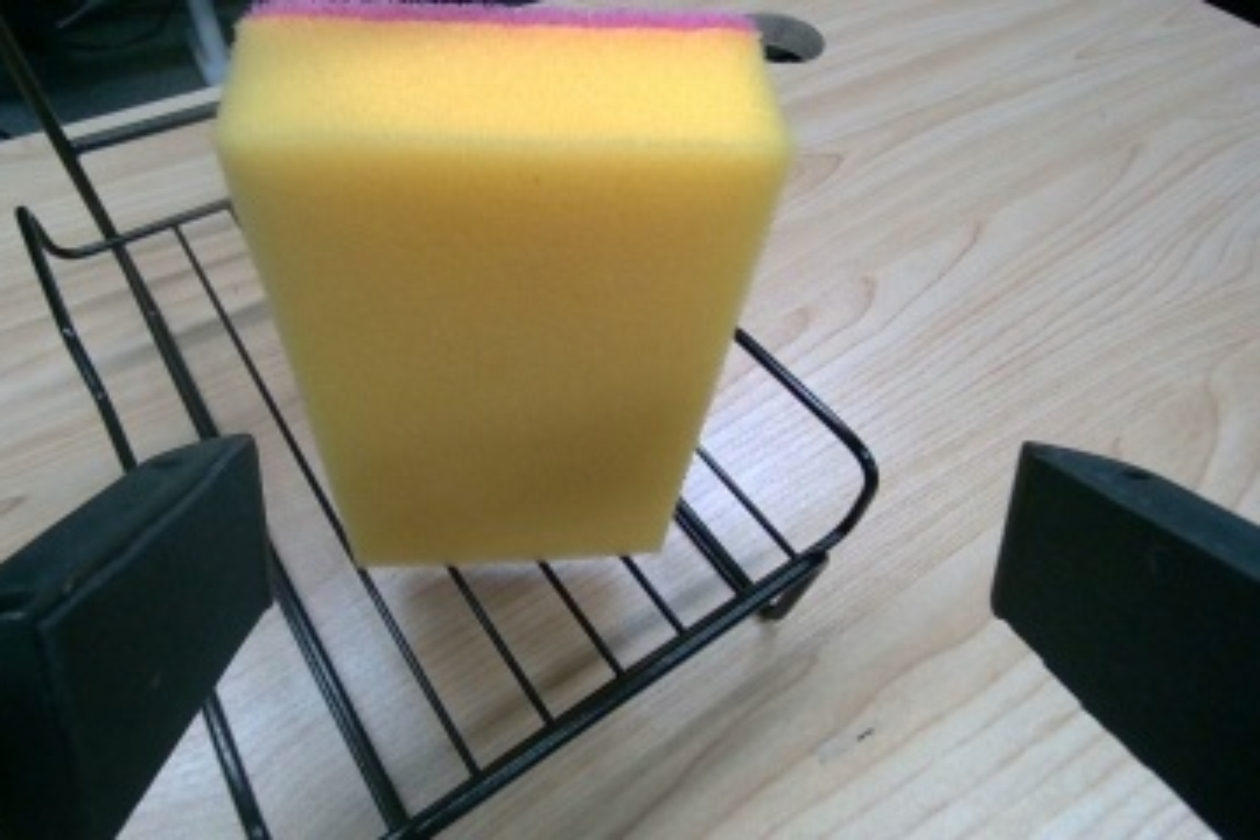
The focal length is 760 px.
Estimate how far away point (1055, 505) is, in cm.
8.2
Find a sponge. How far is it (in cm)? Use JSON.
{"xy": [502, 278], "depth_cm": 10.3}
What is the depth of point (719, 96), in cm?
9.2
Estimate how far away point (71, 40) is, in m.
1.486
